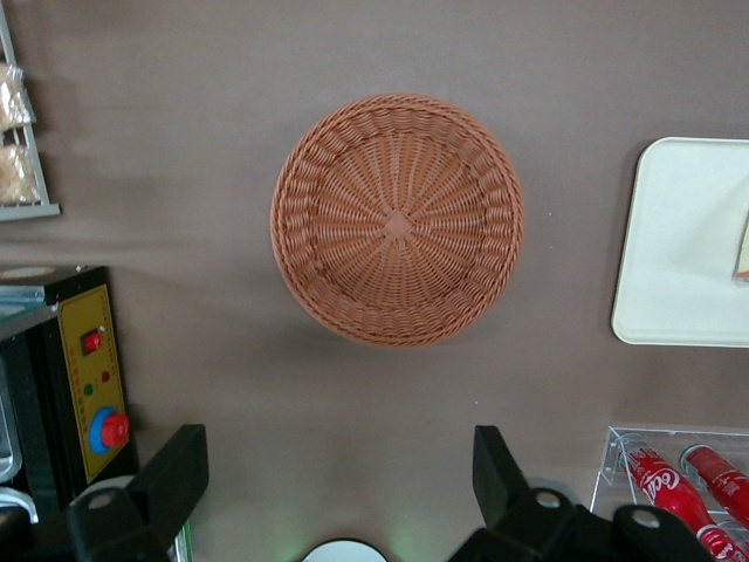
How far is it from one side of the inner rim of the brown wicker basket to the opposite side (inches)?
10.8 in

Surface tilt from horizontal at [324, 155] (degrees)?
49 degrees

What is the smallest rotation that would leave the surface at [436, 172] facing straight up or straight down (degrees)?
1 degree

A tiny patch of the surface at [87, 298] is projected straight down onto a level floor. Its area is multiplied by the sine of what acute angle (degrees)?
2 degrees

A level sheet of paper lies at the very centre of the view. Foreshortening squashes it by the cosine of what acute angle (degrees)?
14 degrees

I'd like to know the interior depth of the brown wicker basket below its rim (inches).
1.8 in

